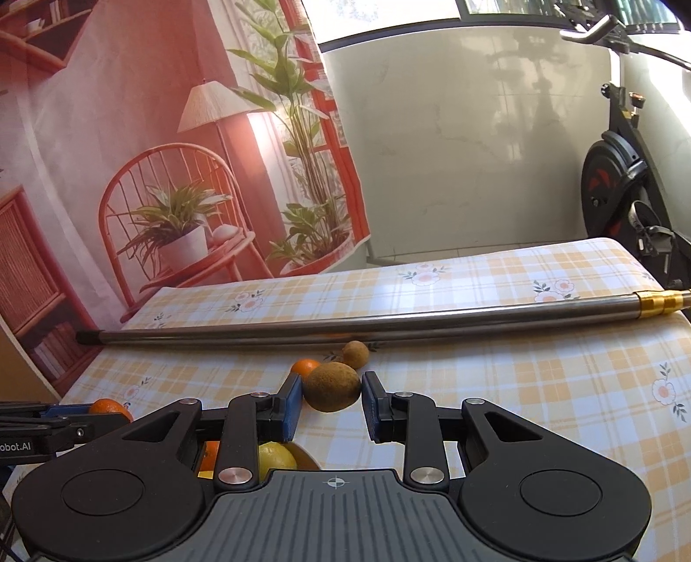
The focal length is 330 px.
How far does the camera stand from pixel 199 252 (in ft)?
2.690

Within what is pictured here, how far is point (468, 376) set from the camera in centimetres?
27.6

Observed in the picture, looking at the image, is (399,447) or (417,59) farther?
(417,59)

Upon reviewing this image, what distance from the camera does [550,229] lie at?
4.188 ft

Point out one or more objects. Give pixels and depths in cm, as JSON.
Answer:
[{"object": "brown kiwi", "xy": [332, 387], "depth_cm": 13.1}, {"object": "checked tablecloth", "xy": [522, 392], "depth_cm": 24.2}]

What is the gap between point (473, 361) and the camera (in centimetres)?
28.9

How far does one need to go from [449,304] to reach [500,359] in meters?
0.107

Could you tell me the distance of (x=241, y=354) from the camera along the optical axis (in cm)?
39.0

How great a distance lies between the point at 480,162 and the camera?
3.995 ft

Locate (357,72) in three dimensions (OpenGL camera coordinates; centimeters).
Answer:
(5.5, 83.6, -111.8)

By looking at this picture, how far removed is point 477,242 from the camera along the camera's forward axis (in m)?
1.404

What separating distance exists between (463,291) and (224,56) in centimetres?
90.1

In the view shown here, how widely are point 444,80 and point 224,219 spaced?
98.1cm

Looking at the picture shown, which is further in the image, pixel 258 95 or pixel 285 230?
pixel 285 230

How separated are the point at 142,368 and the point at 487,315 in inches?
18.54

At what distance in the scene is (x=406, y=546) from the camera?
37 millimetres

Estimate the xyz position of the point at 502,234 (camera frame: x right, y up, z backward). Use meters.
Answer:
(0.712, 0.221, -1.355)

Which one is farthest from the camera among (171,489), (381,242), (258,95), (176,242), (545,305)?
(381,242)
